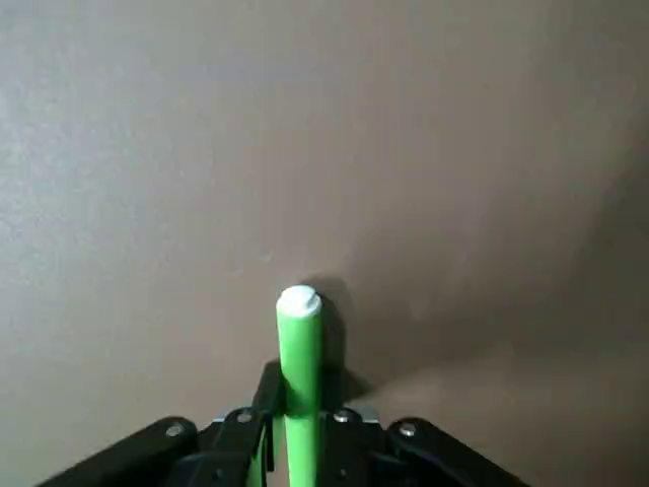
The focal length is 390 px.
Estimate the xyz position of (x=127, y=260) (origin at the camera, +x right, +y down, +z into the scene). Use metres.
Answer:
(-0.070, 0.005, 0.137)

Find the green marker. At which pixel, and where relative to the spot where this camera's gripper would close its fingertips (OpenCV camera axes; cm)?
[299, 379], offset (-0.1, -0.7, -1.8)

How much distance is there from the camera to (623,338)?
0.489 feet

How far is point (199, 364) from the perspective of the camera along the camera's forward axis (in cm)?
15.4

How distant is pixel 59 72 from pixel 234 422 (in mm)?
113

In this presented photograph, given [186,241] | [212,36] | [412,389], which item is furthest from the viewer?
[412,389]

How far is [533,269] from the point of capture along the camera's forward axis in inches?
5.43

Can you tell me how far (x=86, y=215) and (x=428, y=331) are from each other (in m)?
0.128

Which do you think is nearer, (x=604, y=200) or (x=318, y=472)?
(x=604, y=200)

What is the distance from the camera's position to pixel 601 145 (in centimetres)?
12.1

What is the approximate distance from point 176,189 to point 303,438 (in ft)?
0.345

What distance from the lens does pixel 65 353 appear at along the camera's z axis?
15.3 centimetres

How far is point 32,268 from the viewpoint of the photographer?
0.139 metres

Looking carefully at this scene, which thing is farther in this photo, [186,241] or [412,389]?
[412,389]

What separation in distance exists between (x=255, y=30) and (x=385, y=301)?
0.318ft

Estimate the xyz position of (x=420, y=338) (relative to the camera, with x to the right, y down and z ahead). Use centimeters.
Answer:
(3.6, 3.5, 14.9)

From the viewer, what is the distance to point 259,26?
11.0 cm

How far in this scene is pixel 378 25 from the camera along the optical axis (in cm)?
10.9
